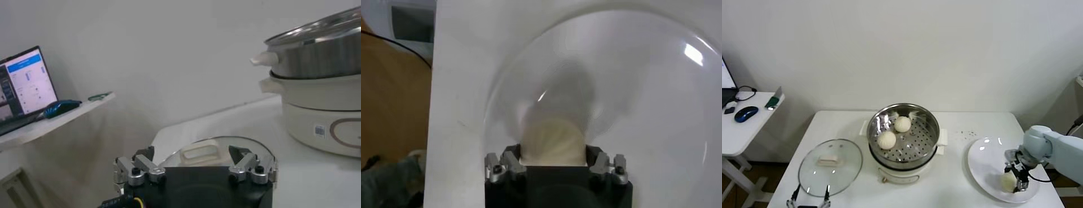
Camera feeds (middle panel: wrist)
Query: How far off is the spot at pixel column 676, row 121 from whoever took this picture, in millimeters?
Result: 234 millimeters.
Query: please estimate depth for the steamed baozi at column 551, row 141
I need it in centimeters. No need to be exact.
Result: 22 centimeters.
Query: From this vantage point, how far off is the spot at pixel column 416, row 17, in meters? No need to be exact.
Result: 0.73 meters.
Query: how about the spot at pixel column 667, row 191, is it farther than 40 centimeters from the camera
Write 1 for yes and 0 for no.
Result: 0
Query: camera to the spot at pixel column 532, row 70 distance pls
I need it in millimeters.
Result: 220 millimeters.
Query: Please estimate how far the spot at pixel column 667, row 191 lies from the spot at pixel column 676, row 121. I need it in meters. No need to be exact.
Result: 0.09 meters.
